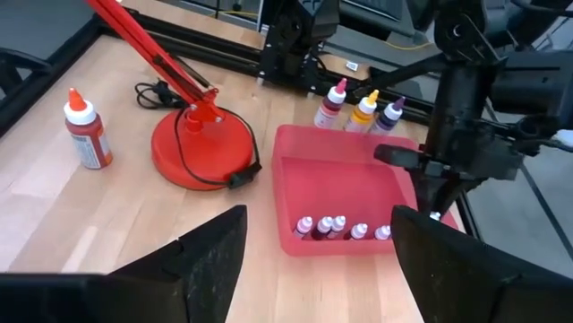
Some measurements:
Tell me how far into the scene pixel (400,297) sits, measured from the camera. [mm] 398mm
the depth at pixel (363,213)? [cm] 46.6cm
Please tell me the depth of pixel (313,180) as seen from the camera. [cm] 47.6cm
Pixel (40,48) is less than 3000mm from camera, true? yes
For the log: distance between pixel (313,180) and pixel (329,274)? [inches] 5.9in
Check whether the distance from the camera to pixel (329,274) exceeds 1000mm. no
